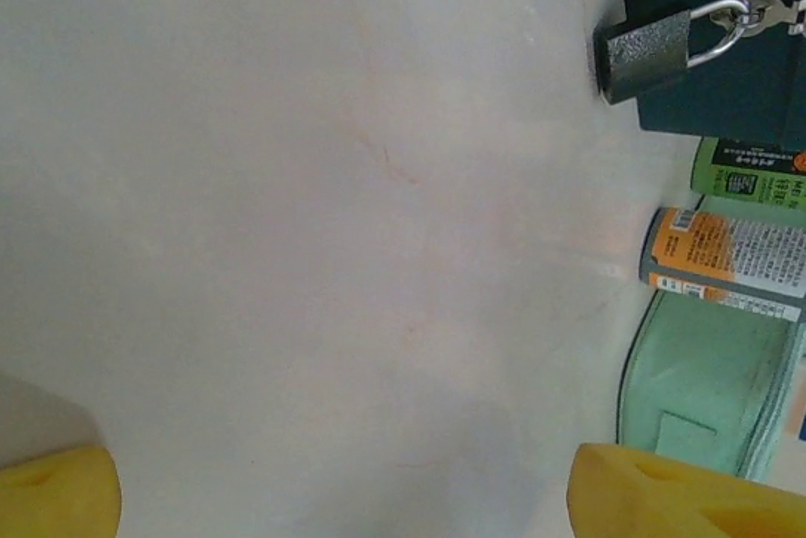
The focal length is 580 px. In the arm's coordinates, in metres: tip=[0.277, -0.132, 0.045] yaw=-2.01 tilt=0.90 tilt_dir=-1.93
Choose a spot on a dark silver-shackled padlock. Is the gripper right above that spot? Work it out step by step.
Dark silver-shackled padlock: at (643, 52)
Going straight down, the gripper lands at: (216, 405)
Error right in the image ≈ 0.185 m
Error up in the image ≈ 0.056 m
Image right, in the arm's axes = (cos(yaw), sin(yaw)) = (cos(-2.01), sin(-2.01)) = (-0.425, -0.905)
Image up, in the arm's axes = (-sin(yaw), cos(yaw)) = (0.905, -0.425)
Move = error right × image right + error up × image up = 0.185 × (-0.425, -0.905) + 0.056 × (0.905, -0.425) = (-0.028, -0.191) m
Target = tip + move = (0.277, -0.132) + (-0.028, -0.191) = (0.249, -0.323) m
Length of the move = √((-0.028)² + (-0.191)²) = 0.193 m
Lined up (within 0.02 m)? 0.193 ≥ 0.02, so no
